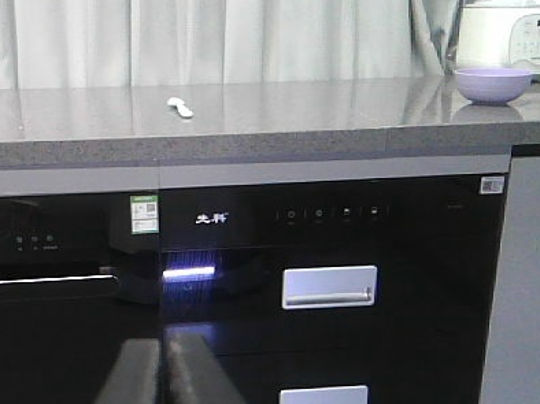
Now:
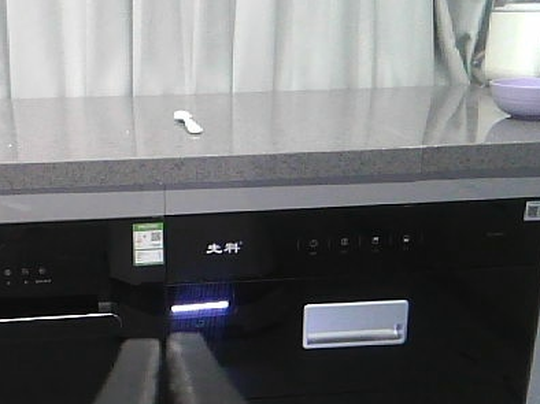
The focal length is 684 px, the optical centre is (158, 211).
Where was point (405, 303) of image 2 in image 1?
[373, 268]
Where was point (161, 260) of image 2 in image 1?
[155, 229]
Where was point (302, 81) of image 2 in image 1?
[288, 73]
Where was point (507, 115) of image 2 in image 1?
[469, 101]
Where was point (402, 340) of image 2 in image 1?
[371, 302]
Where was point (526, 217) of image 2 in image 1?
[482, 190]
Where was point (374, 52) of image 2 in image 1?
[355, 46]
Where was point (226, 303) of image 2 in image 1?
[213, 268]
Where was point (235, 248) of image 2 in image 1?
[221, 218]
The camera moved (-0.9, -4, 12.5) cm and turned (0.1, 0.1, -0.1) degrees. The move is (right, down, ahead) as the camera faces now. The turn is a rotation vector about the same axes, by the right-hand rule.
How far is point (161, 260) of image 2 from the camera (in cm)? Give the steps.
In image 1: (155, 229)
Lens distortion: small
Without the rotation = (155, 229) rotated by (-0.1, -0.1, 0.1) degrees = (154, 230)
Shift in y = 230 - 260 = -30 px
Pixels from centre = 230 - 211 = 19 px
Depth = (focal length * move down - pixels from centre * move ahead) / shift = (684 * (-4) - 19 * 12.5) / (-30) = (-2736 - 237.5) / (-30) = -2973.5 / (-30) = 99.1 cm
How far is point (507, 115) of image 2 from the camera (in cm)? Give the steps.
In image 1: (469, 101)
Lens distortion: small
Without the rotation = (469, 101) rotated by (-0.1, -0.1, 0.1) degrees = (468, 103)
Shift in x = 468 - 507 = -39 px
Pixels from centre = 468 - 158 = 310 px
Depth = (focal length * move right - pixels from centre * move ahead) / shift = (684 * (-0.9) - 310 * 12.5) / (-39) = (-615.6 - 3875) / (-39) = -4490.6 / (-39) = 115.1 cm
